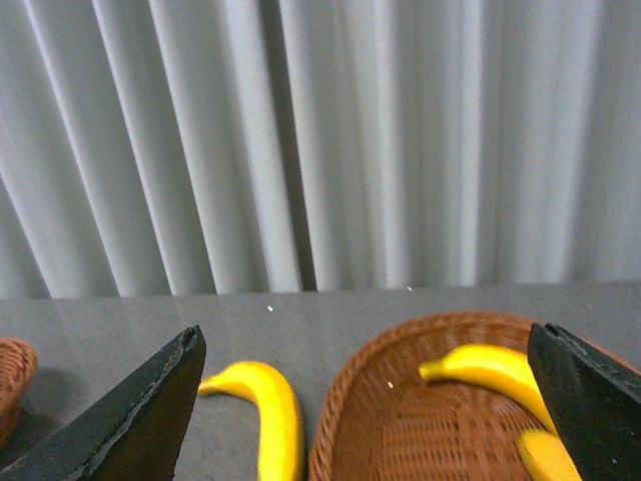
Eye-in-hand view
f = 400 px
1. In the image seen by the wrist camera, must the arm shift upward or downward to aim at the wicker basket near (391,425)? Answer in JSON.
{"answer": "down"}
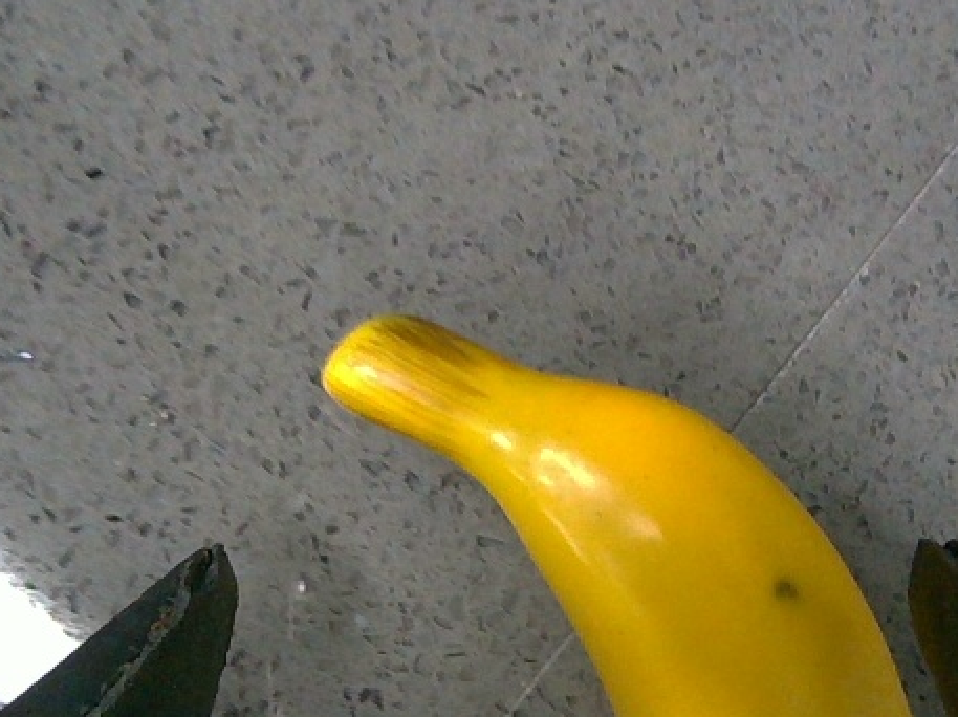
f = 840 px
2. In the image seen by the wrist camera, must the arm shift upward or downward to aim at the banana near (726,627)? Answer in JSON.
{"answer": "down"}
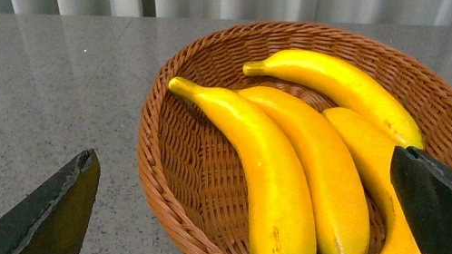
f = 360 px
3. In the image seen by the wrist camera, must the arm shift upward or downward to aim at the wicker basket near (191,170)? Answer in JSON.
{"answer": "down"}
